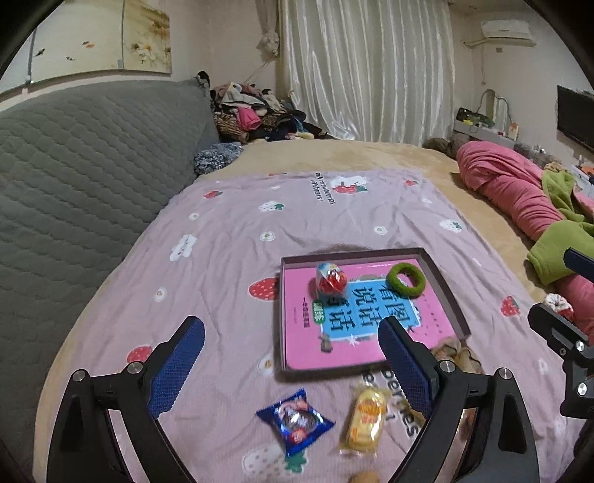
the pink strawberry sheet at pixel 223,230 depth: 56.9 cm.
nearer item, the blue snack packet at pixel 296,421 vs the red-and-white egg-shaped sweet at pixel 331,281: The blue snack packet.
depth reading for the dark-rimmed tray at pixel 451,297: 33.9 cm.
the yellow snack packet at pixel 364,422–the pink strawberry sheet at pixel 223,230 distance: 51.7 cm.
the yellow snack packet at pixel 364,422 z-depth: 20.9 cm.
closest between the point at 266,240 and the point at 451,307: The point at 451,307.
